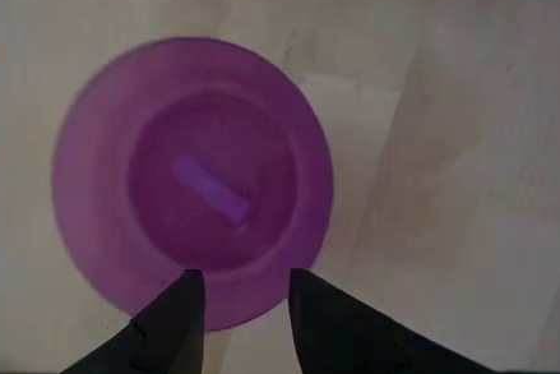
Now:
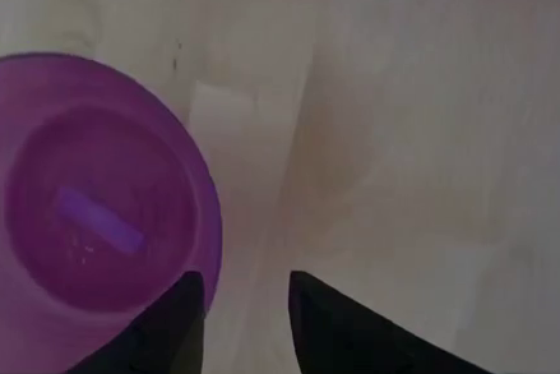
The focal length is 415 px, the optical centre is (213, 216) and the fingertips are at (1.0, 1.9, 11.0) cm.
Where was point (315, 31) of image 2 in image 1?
[420, 28]
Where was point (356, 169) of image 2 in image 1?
[451, 155]
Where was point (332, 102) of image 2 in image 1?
[431, 93]
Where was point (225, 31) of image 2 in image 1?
[335, 25]
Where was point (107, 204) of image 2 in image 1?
[219, 177]
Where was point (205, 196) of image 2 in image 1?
[310, 173]
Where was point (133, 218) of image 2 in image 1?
[240, 190]
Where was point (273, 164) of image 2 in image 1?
[372, 146]
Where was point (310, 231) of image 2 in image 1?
[403, 209]
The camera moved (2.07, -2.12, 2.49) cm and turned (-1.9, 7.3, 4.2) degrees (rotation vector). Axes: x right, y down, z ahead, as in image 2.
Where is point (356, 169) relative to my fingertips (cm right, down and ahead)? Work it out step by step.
In image 1: (451, 155)
Lens distortion: small
Corrected for the turn = (451, 155) rotated by (1.9, -7.3, -4.2) degrees = (381, 130)
Shift in y = 130 - 169 = -39 px
Pixels from centre = 130 - 216 = -86 px
Depth = (focal length × move down - pixels from centre × move ahead) / shift = (415 × (-2.12) - (-86) × 2.49) / (-39) = (-879.8 - (-214.14)) / (-39) = -665.66 / (-39) = 17.1 cm
Right of the camera = (x - centre x) × depth / focal length = (356 - 213) × 17.1 / 415 = 5.9 cm
Down from the camera = (y - centre y) × depth / focal length = (169 - 216) × 17.1 / 415 = -1.9 cm
Offset = (right, down, depth) - fingertips = (5.9, -1.9, 17.1) - (1.0, 1.9, 11.0) = (4.9, -3.8, 6.1) cm
Between the fingers? no
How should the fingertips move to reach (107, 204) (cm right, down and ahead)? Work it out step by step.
In image 1: (219, 177)
Lens distortion: small
Corrected for the turn = (219, 177) rotated by (1.9, -7.3, -4.2) degrees = (162, 164)
Shift in x = 162 - 107 = 55 px
Pixels from centre = 162 - 213 = -51 px
Depth = (focal length × move right - pixels from centre × move ahead) / shift = (415 × 2.07 - (-51) × 2.49) / 55 = (859.05 - (-126.99)) / 55 = 986.04 / 55 = 17.9 cm
Right of the camera = (x - centre x) × depth / focal length = (107 - 213) × 17.9 / 415 = -4.6 cm
Down from the camera = (y - centre y) × depth / focal length = (204 - 216) × 17.9 / 415 = -0.5 cm
Offset = (right, down, depth) - fingertips = (-4.6, -0.5, 17.9) - (1.0, 1.9, 11.0) = (-5.6, -2.4, 6.9) cm
Between the fingers? no
